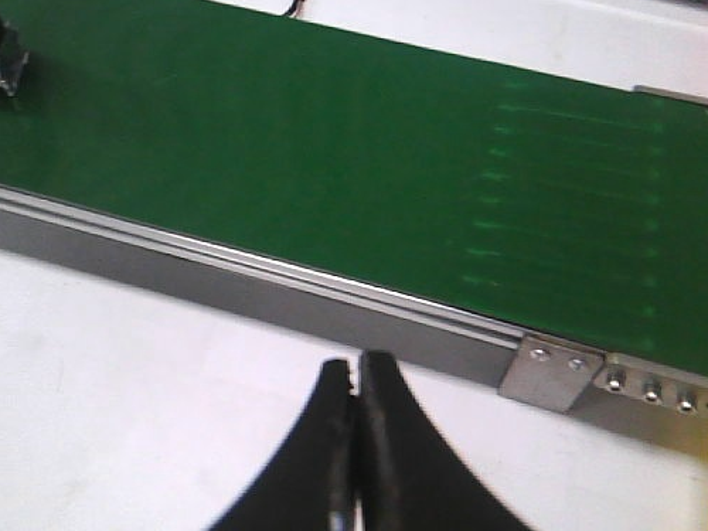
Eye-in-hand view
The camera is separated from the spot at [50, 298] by 37.7 centimetres.
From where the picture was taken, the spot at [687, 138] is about 34.4 centimetres away.
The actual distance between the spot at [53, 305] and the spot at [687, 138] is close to 33.6 centimetres.
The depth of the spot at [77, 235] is 33.8 centimetres.
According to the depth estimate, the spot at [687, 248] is 31.3 centimetres from the camera.
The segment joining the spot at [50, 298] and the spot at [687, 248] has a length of 31.8 centimetres.
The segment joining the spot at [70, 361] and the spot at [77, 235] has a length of 6.7 centimetres.
